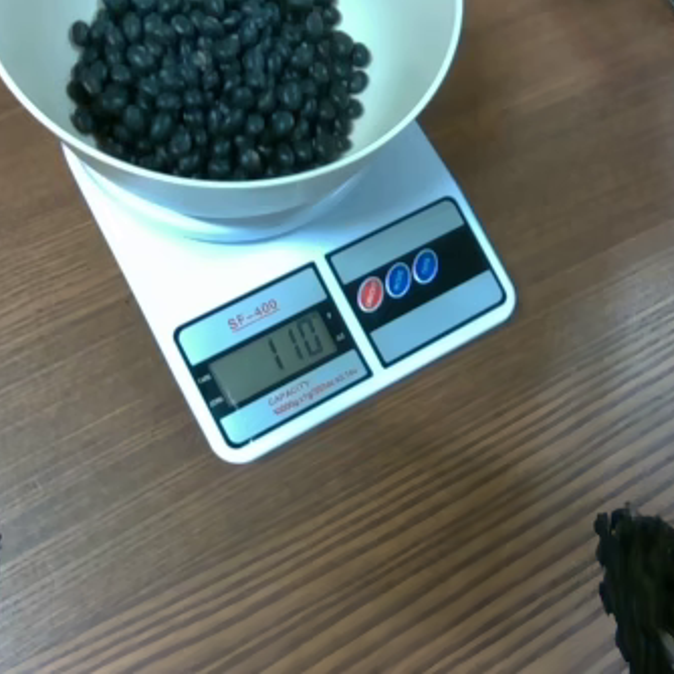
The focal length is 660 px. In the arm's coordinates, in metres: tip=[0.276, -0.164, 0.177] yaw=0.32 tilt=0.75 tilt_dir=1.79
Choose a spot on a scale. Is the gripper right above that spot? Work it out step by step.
Scale: pixel (309, 301)
Going straight down, the gripper lands at: (270, 521)
Offset right in the picture ≈ 0.013 m
Offset up in the picture ≈ 0.090 m
Picture right, in the arm's axes = (cos(yaw), sin(yaw)) = (cos(0.32), sin(0.32)) = (0.949, 0.315)
Picture up, in the arm's axes = (-sin(yaw), cos(yaw)) = (-0.315, 0.949)
Move = offset right · picture right + offset up · picture up = 0.013 · (0.949, 0.315) + 0.090 · (-0.315, 0.949) = (-0.016, 0.090) m
Target = tip + move = (0.276, -0.164) + (-0.016, 0.090) = (0.260, -0.074) m
Distance to move = √((-0.016)² + 0.090²) = 0.091 m
Lined up (within 0.02 m)? 0.091 ≥ 0.02, so no
